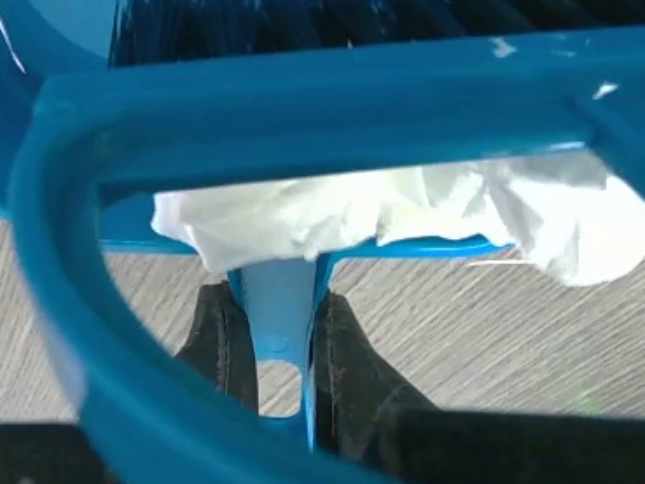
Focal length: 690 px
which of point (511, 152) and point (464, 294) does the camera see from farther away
point (464, 294)

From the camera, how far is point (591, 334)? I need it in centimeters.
19.8

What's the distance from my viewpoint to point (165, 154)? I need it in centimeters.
6.0

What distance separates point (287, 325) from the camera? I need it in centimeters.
13.1

